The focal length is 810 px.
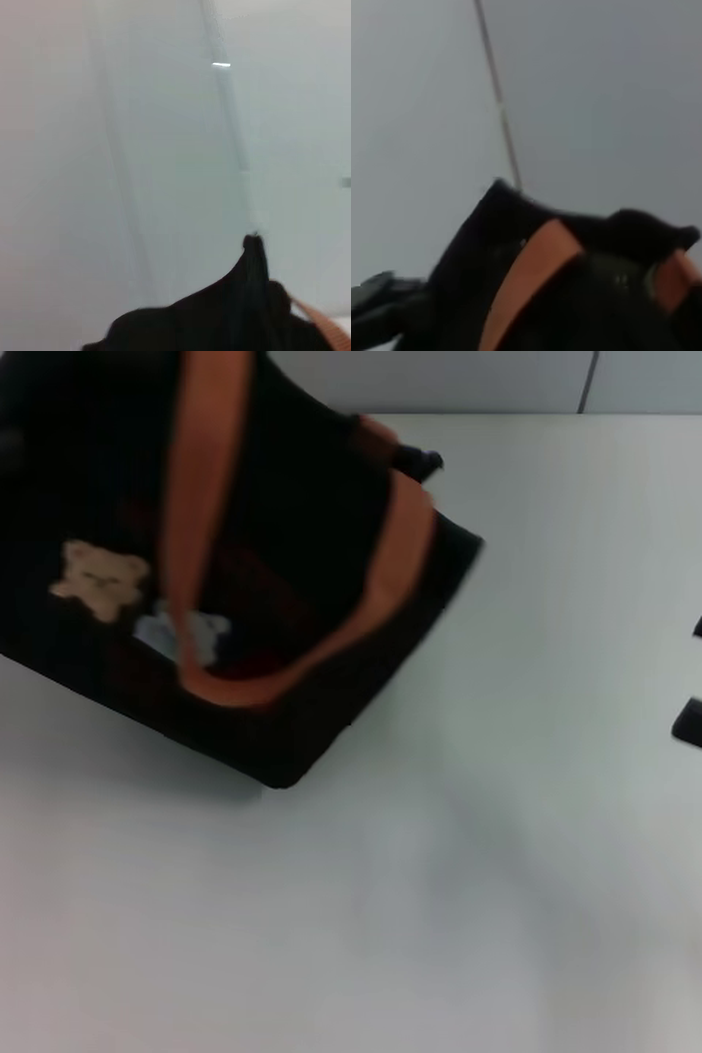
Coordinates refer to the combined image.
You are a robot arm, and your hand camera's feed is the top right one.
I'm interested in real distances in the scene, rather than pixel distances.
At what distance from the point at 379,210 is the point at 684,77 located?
383 millimetres

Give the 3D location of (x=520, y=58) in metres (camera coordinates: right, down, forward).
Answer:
(-0.008, -0.143, 1.003)

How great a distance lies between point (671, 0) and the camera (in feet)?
2.581

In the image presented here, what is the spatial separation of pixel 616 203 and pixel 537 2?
252 mm

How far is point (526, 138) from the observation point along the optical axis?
1.017 meters

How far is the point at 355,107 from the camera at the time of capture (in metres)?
0.955

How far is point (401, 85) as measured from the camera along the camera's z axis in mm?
988

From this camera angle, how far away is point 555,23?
935mm

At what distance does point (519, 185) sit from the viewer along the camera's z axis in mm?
1040

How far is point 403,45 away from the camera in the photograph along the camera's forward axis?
99.7cm

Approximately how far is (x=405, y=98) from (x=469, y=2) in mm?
162

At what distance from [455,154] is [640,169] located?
0.841ft

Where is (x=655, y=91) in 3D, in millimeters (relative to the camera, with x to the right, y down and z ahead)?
(126, -83, 823)

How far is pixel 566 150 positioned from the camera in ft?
3.133
